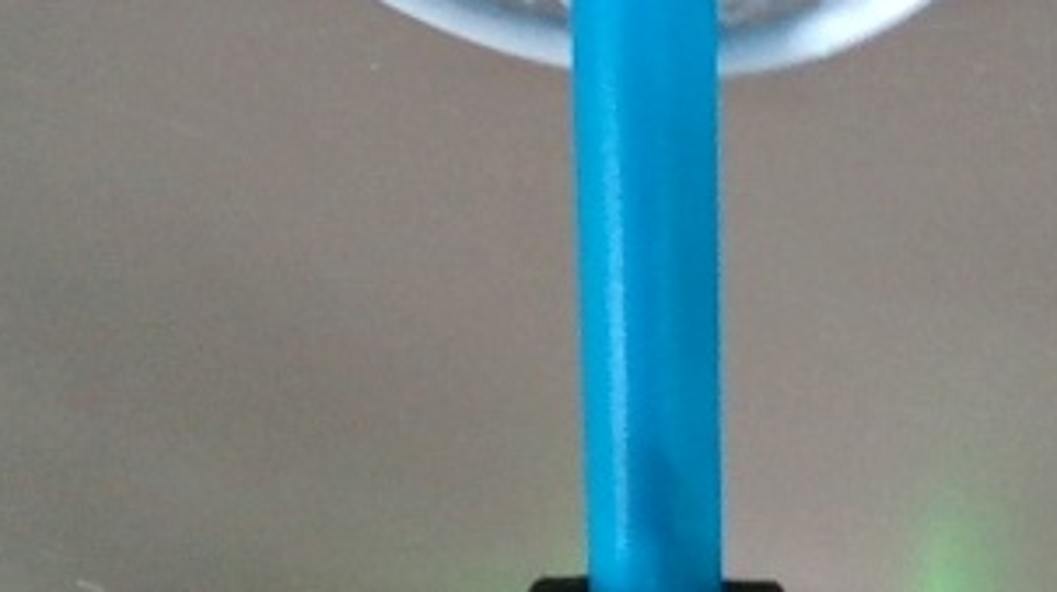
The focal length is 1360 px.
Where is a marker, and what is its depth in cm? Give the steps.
Position in the image: (645, 162)
Endpoints: (578, 333), (718, 331)
Size in the image = sqrt((718 - 578)**2 + (333 - 331)**2) = 140 px
Actual size ~ 1.4 cm
Depth = focal length * actual size / size in the image = 1360 * 1.4 / 140 = 13.6 cm
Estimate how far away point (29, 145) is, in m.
0.38
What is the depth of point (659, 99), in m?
0.13
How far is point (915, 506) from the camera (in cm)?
46.0
